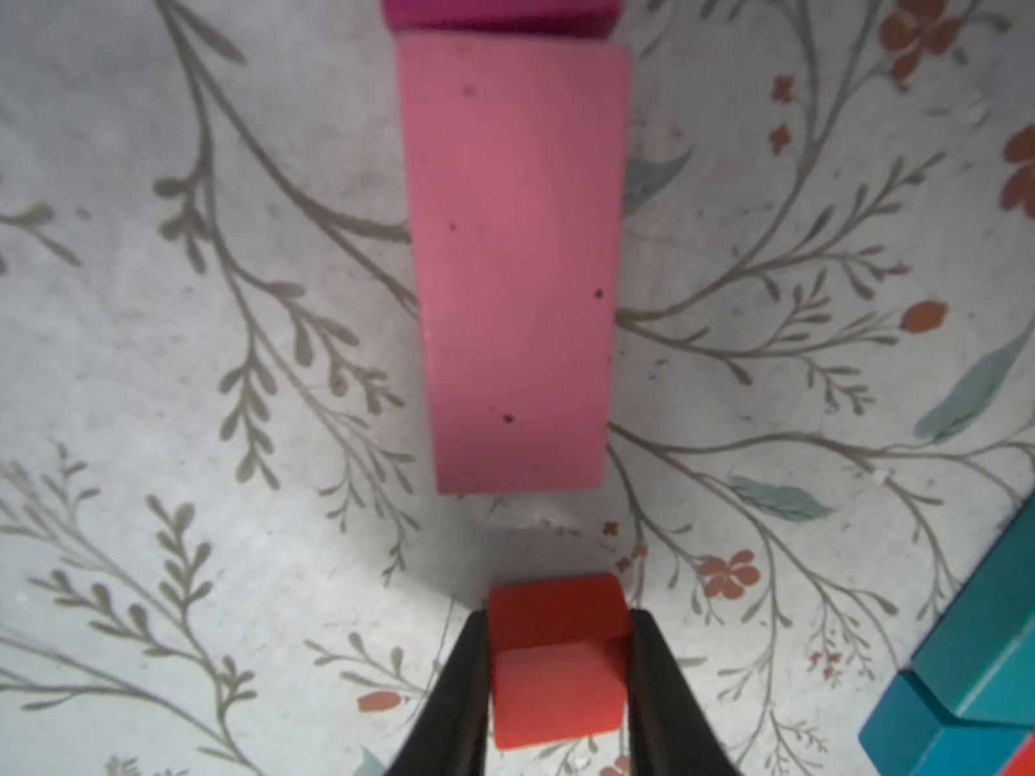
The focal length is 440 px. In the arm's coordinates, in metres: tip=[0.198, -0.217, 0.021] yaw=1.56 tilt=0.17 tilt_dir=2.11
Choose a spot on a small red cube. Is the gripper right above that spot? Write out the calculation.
Small red cube: pixel (557, 672)
Where the gripper would land: (553, 633)
Gap right in the image ≈ 0.000 m
Gap up in the image ≈ -0.001 m
Image right, in the arm's axes = (cos(yaw), sin(yaw)) = (cos(1.56), sin(1.56)) = (0.011, 1.000)
Image up, in the arm's axes = (-sin(yaw), cos(yaw)) = (-1.000, 0.011)
Move = gap right · image right + gap up · image up = 0.000 · (0.011, 1.000) + (-0.001) · (-1.000, 0.011) = (0.001, 0.000) m
Goal = tip + move = (0.198, -0.217) + (0.001, 0.000) = (0.199, -0.217) m
Distance to move = √(0.001² + 0.000²) = 0.001 m
Lined up (within 0.02 m)? 0.001 < 0.02, so yes
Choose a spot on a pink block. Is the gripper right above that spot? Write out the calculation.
Pink block: pixel (514, 268)
Where the gripper would land: (553, 633)
Gap right in the image ≈ -0.006 m
Gap up in the image ≈ 0.074 m
Image right, in the arm's axes = (cos(yaw), sin(yaw)) = (cos(1.56), sin(1.56)) = (0.011, 1.000)
Image up, in the arm's axes = (-sin(yaw), cos(yaw)) = (-1.000, 0.011)
Move = gap right · image right + gap up · image up = -0.006 · (0.011, 1.000) + 0.074 · (-1.000, 0.011) = (-0.074, -0.005) m
Goal = tip + move = (0.198, -0.217) + (-0.074, -0.005) = (0.124, -0.222) m
Distance to move = √((-0.074)² + (-0.005)²) = 0.074 m
Lined up (within 0.02 m)? 0.074 ≥ 0.02, so no
